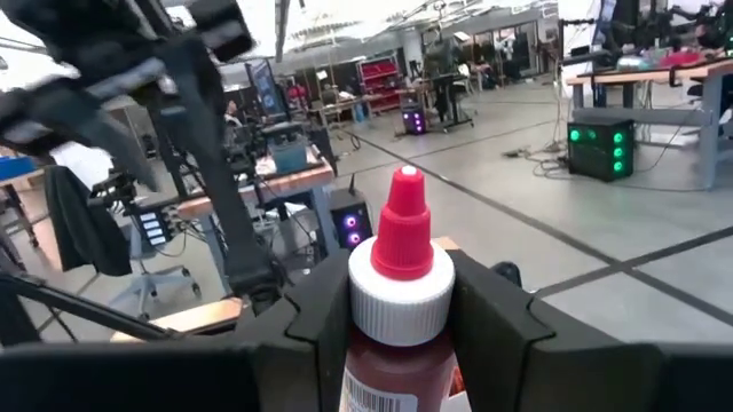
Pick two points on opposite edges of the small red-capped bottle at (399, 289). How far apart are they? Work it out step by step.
Actual span ≈ 2.3 cm
Opposite edges: (350, 287), (450, 292)
Span in pixels = sqrt((450 - 350)^2 + (292 - 287)^2) = 100 px
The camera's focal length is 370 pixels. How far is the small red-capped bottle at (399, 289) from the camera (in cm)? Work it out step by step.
Depth = focal length * actual span / span in pixels = 370 * 2.3 / 100 = 8.5 cm
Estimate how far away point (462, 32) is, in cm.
631.2
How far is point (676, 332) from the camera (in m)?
1.506
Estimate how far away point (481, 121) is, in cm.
638.3
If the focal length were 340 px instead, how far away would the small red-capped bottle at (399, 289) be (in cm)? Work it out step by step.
Depth = focal length * actual span / span in pixels = 340 * 2.3 / 100 = 7.8 cm
